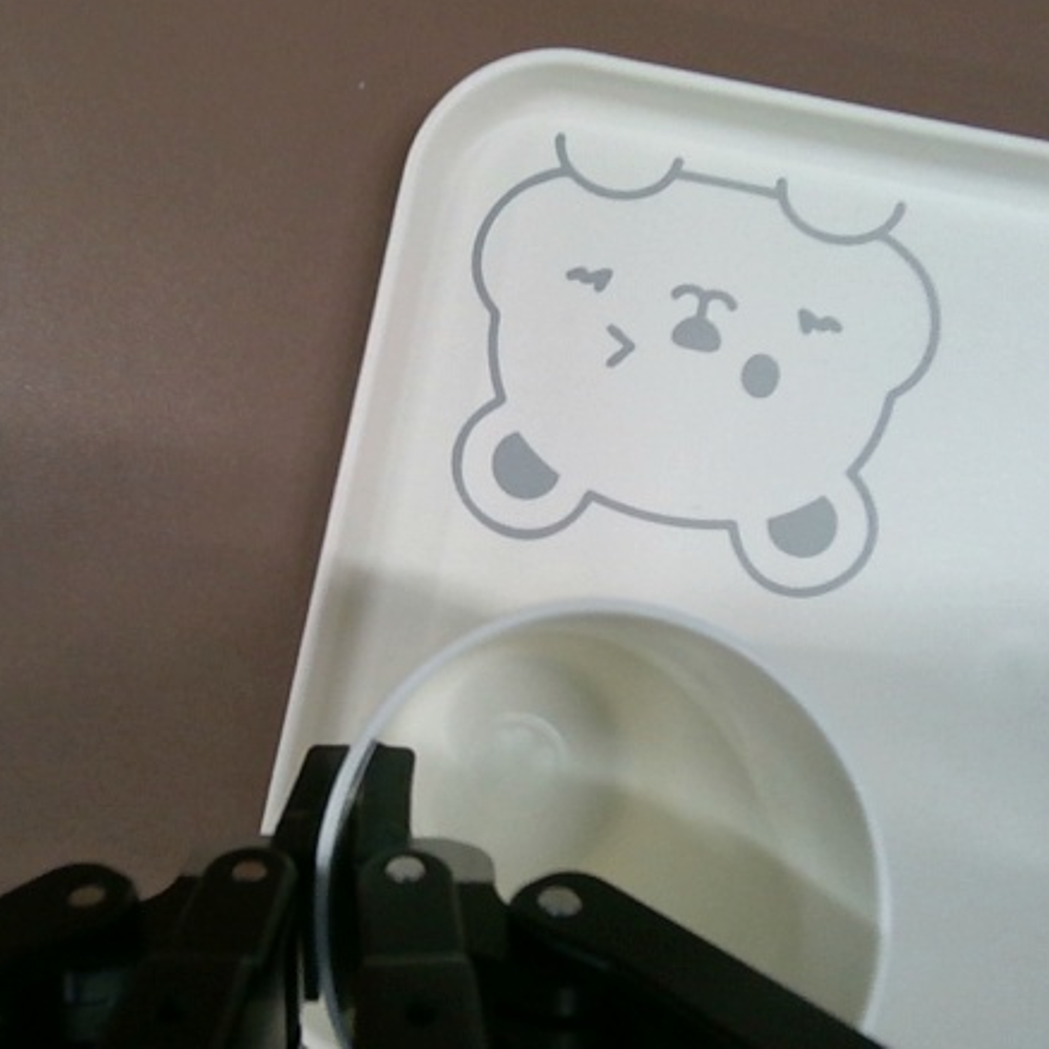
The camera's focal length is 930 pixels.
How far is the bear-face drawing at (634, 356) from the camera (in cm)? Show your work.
Actual size ≈ 9.0 cm
Endpoints: (489, 326), (891, 409)
Size in pixels = √((891 − 489)² + (409 − 326)²) = 410 px
Distance from the camera = focal length × actual size ÷ size in pixels = 930 × 9.0 ÷ 410 = 20.4 cm
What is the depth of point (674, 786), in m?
0.18
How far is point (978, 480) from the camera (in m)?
0.20
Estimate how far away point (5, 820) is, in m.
0.21
